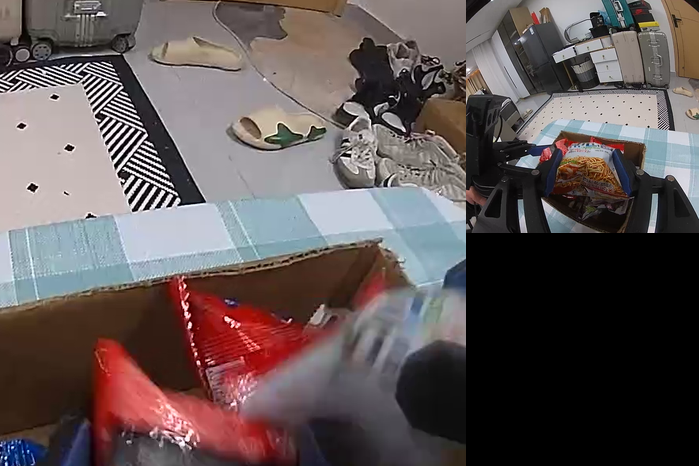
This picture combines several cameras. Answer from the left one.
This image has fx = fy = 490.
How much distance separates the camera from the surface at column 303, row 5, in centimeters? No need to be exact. It's roughly 234 centimeters from the lens.
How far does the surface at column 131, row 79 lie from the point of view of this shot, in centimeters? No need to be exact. 154 centimeters or so.
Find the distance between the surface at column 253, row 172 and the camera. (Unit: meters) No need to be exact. The camera is 1.36 meters from the surface at column 253, row 172.
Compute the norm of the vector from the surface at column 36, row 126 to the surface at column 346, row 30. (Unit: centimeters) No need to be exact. roughly 199 centimeters
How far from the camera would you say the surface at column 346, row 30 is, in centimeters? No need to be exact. The depth is 259 centimeters.
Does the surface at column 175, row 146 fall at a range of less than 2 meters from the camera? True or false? true
